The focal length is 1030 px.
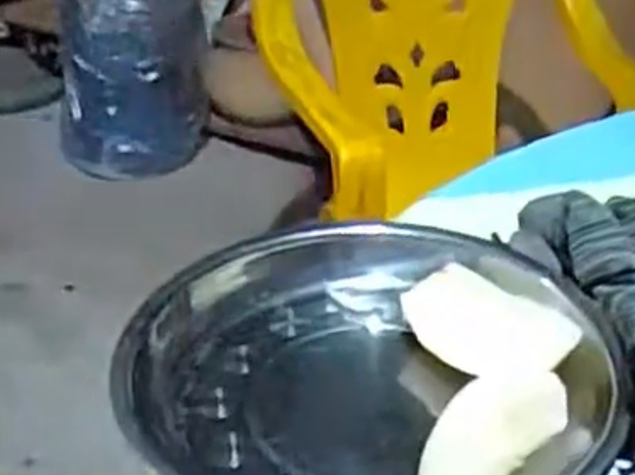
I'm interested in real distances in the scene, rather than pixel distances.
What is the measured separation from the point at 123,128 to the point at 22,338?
614mm

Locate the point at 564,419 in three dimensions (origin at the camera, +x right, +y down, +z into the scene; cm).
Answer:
(9.3, 6.9, 37.9)

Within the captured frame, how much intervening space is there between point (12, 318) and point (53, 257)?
0.134 meters

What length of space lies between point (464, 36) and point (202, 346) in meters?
1.239

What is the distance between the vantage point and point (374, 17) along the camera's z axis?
1.512 metres

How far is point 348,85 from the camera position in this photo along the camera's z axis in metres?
1.578

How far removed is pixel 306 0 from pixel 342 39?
79 millimetres

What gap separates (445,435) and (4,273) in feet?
5.772

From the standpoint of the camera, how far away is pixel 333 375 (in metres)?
0.416

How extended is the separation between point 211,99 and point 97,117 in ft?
0.839

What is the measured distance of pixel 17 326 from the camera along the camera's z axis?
6.553ft

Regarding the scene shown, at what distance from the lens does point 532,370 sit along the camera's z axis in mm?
382

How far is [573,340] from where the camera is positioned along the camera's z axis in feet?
1.286

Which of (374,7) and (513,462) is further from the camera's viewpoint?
(374,7)

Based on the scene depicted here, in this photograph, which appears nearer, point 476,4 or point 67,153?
point 476,4

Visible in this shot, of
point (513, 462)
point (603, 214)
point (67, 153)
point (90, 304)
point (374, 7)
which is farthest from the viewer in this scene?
point (67, 153)

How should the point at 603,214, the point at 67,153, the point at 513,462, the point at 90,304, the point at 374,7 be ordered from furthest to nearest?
the point at 67,153
the point at 90,304
the point at 374,7
the point at 603,214
the point at 513,462

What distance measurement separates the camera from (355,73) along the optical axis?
1.568 m

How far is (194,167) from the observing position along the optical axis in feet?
8.258

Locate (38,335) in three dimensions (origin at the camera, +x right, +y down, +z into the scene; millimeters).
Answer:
(-515, 182, 1997)

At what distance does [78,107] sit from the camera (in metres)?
2.312

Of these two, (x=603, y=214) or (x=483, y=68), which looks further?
(x=483, y=68)

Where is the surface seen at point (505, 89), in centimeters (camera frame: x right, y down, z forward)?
(37.2, -29.6, 201.1)
